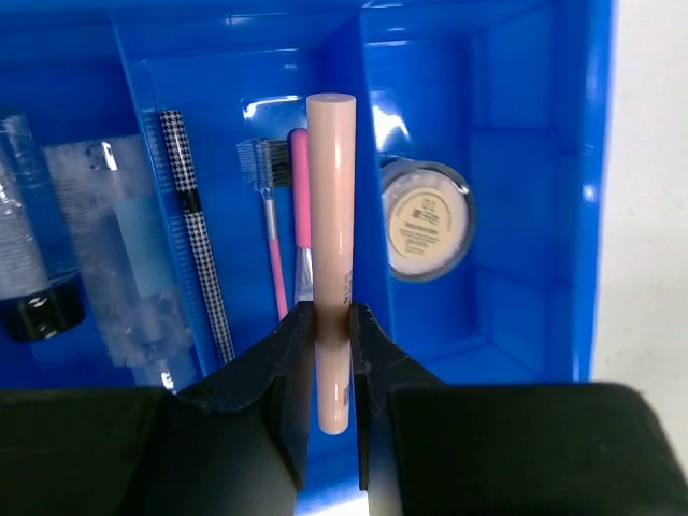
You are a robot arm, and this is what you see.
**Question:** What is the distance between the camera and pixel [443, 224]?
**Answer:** 21.6 centimetres

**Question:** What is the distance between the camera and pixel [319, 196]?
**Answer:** 11.7 centimetres

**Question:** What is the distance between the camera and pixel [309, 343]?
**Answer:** 11.7 centimetres

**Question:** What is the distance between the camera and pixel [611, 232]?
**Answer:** 29.4 centimetres

